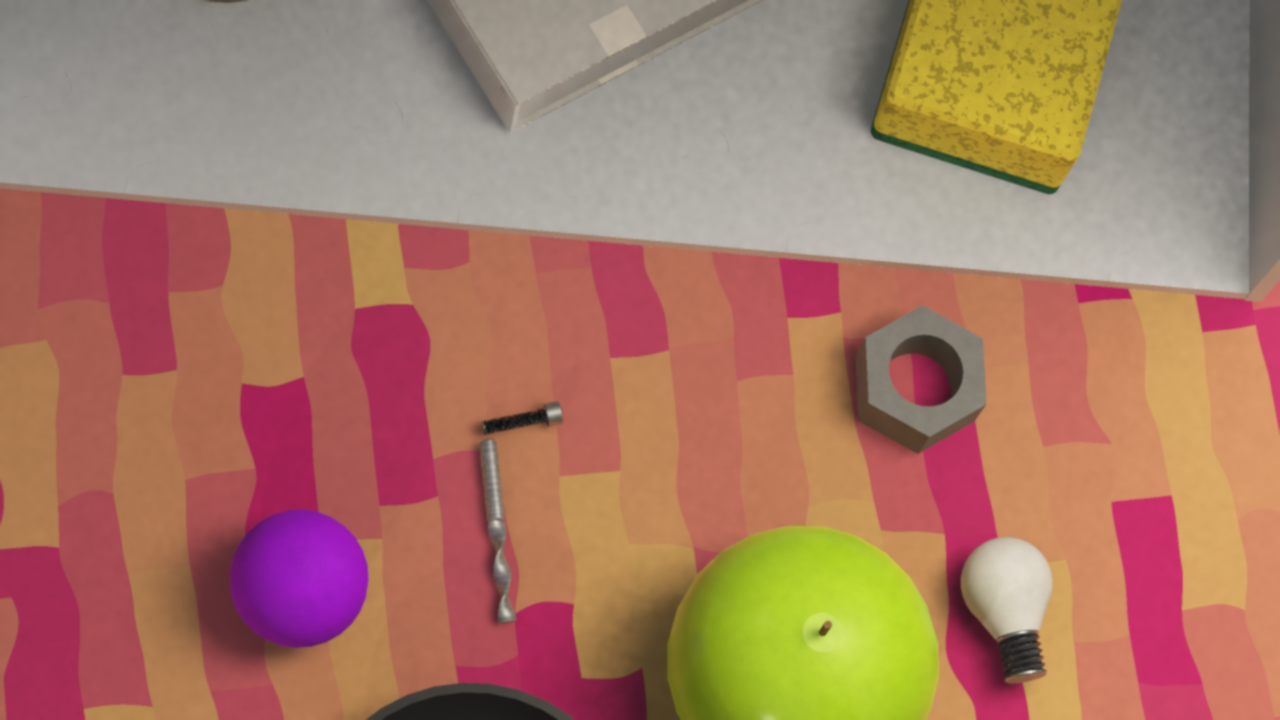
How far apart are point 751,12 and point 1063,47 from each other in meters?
0.11

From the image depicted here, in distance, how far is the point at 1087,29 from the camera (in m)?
1.16

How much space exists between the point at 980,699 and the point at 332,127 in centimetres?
28.0

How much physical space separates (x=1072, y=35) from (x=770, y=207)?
114 millimetres

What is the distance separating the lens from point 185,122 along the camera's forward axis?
1.15m

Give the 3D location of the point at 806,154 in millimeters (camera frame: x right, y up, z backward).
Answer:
(55, 68, -1169)

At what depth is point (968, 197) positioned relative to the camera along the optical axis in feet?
3.84

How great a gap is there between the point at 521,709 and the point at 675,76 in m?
0.23

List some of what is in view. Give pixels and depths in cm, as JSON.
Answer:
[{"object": "nut", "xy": [937, 346], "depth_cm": 114.6}]

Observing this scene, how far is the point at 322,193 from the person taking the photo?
1.15 m

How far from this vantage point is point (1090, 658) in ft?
3.72

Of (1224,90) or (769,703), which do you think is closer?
(769,703)

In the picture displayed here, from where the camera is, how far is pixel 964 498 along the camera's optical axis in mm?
1145

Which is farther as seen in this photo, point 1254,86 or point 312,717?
point 1254,86

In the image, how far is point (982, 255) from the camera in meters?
1.17

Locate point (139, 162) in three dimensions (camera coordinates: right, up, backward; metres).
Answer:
(-0.162, 0.064, -1.143)

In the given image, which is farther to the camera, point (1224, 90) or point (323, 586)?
point (1224, 90)

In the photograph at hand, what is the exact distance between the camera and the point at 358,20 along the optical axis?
1166 mm
